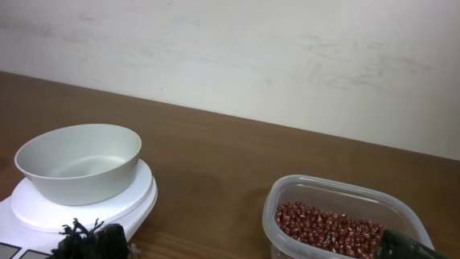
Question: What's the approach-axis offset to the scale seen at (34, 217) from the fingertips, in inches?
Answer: That'd be 5.3 inches.

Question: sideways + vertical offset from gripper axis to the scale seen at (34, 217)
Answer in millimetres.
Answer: Go 224 millimetres to the left and 105 millimetres down.

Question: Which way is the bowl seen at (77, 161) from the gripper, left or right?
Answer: Left, no doubt.

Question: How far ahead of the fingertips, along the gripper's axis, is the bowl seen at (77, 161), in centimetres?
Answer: 22.1 centimetres in the pointing direction.

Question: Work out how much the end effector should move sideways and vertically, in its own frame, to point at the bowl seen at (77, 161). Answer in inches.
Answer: The alignment correction needed for the bowl seen at (77, 161) in the gripper's frame is 9.1 inches to the left and 3.4 inches down.

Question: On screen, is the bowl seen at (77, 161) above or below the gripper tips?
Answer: The bowl seen at (77, 161) appears above the gripper tips in the photo.

